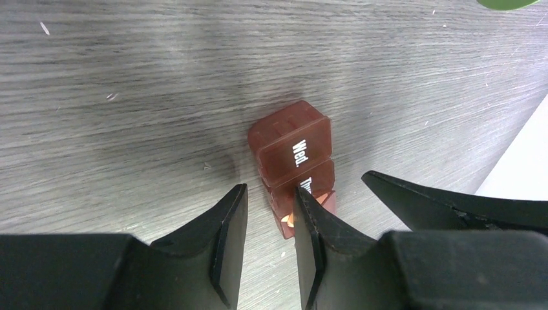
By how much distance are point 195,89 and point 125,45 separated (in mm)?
29

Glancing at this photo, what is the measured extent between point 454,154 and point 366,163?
0.20m

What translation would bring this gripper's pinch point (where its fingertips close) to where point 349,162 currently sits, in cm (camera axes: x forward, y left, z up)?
(6.4, -6.1, 1.3)

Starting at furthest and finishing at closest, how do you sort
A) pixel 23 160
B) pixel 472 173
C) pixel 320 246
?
1. pixel 472 173
2. pixel 23 160
3. pixel 320 246

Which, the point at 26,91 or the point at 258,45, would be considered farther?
the point at 258,45

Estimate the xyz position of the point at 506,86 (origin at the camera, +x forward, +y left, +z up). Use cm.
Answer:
(32.4, -27.3, 8.1)

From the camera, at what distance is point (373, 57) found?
0.535 ft

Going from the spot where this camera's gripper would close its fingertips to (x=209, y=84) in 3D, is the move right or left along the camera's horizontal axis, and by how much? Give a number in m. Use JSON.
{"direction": "left", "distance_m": 0.024}

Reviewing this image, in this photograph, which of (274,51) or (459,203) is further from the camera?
(459,203)

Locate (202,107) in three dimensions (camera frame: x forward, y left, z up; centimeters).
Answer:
(11.9, 3.0, 2.0)

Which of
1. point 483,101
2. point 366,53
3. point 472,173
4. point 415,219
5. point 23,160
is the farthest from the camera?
point 472,173

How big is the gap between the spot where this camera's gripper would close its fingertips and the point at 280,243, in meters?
0.09

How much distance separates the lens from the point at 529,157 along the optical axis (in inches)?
20.29

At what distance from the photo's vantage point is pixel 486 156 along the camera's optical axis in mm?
455

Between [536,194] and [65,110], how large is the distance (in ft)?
2.36

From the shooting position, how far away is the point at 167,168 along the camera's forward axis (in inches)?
4.93

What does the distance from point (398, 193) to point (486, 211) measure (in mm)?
51

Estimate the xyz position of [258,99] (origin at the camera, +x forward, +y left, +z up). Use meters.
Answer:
(0.133, 0.007, 0.027)

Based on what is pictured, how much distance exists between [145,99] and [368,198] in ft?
0.74

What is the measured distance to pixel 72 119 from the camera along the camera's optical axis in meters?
0.09

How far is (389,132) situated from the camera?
0.22 m

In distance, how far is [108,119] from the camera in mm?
100

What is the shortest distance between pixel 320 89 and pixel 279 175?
0.05m

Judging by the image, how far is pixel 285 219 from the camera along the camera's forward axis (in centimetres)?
16.4

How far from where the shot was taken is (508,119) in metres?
0.41

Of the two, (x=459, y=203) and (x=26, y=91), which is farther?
(x=459, y=203)

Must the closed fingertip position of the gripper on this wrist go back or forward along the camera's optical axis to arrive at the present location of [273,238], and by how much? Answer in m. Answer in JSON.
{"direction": "forward", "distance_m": 0.062}
